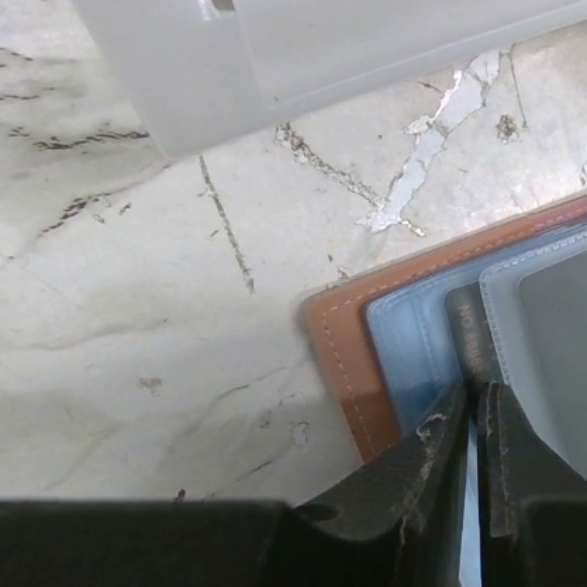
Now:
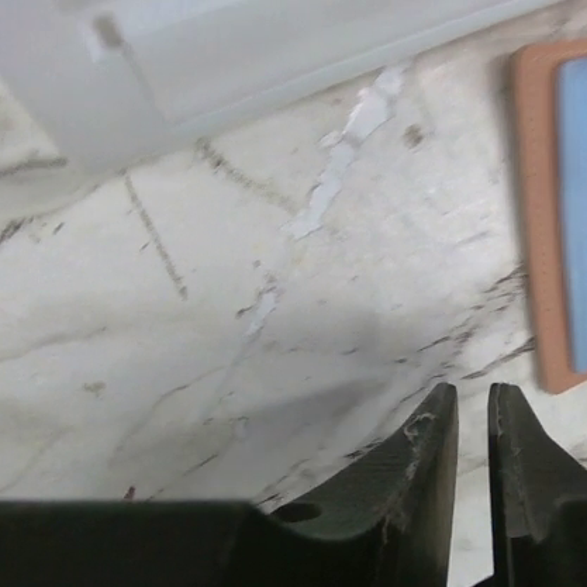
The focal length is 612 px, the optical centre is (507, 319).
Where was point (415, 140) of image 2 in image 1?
[507, 131]
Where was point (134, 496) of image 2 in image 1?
[183, 498]
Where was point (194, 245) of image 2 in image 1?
[267, 234]
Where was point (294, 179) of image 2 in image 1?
[377, 167]
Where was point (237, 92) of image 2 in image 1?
[344, 69]
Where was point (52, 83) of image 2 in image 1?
[151, 49]
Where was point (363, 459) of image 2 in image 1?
on the gripper
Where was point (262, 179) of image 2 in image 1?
[343, 166]
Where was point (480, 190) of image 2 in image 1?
[569, 190]
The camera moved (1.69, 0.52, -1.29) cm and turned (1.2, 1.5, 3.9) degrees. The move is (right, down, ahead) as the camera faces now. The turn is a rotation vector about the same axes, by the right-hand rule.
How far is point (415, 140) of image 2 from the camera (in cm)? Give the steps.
Same point in image 1: (507, 131)
Lens distortion: small
With the camera's turn undone = (507, 131) rotated by (-1.2, -1.5, -3.9) degrees = (479, 146)
Parallax in x = 479 - 415 = 64 px
Pixels from centre = 479 - 507 = -28 px
Depth = (focal length * move right - pixels from centre * move ahead) / parallax = (612 * 1.69 - (-28) * (-1.29)) / 64 = (1034.28 - 36.12) / 64 = 998.16 / 64 = 15.6 cm
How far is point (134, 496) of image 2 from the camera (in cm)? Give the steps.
Same point in image 1: (183, 498)
Lens distortion: small
With the camera's turn undone = (183, 498) rotated by (-1.2, -1.5, -3.9) degrees = (174, 537)
Parallax in y = 537 - 496 = 41 px
Pixels from centre = 537 - 319 = 218 px
Depth = (focal length * move down - pixels from centre * move ahead) / parallax = (612 * 0.52 - 218 * (-1.29)) / 41 = (318.24 - (-281.22)) / 41 = 599.46 / 41 = 14.6 cm
